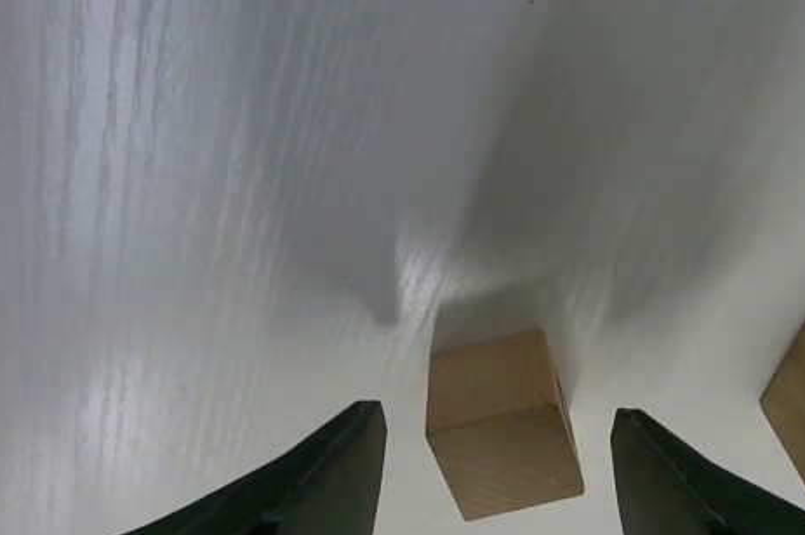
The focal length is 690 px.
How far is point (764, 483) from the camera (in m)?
0.203
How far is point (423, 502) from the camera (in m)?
0.199
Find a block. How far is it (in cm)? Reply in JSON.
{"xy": [498, 421], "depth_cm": 14.5}
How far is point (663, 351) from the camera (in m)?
0.174
